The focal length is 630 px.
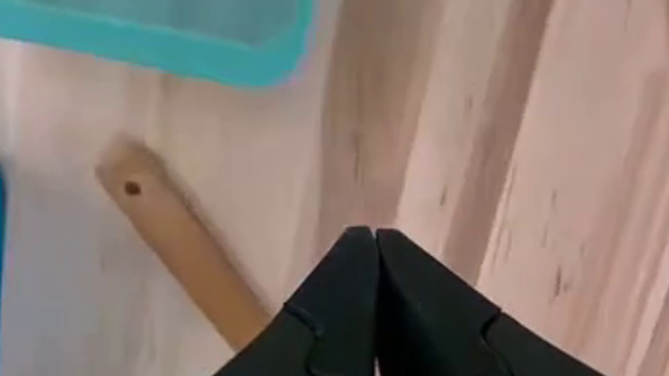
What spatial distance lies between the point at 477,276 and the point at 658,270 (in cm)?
8.3

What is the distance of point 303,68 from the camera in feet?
0.89

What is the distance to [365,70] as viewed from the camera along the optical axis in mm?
273

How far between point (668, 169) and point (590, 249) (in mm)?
49

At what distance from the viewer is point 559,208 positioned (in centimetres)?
28.9

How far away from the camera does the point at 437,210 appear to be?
290mm

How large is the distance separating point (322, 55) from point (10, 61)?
0.456 ft

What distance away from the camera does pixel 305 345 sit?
0.07 m

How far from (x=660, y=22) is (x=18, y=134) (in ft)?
0.94

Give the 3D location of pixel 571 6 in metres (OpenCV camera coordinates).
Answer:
(0.100, -0.077, 0.264)

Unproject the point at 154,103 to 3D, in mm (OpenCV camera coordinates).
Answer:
(-81, -38, 277)

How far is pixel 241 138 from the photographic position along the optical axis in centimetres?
28.1

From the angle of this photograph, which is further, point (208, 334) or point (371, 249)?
point (208, 334)

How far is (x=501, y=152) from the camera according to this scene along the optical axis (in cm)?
28.2

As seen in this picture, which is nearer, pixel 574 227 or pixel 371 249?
pixel 371 249

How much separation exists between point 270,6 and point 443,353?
22.4 cm

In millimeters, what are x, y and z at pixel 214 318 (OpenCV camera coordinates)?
(-57, 62, 299)

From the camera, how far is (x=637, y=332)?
0.999ft

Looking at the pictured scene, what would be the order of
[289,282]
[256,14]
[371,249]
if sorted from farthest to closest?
[289,282]
[256,14]
[371,249]

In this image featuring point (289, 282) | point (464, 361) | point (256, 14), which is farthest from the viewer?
point (289, 282)

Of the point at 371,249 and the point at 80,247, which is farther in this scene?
the point at 80,247

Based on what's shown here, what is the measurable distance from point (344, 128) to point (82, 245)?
0.445ft

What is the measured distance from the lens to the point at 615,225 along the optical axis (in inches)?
11.44
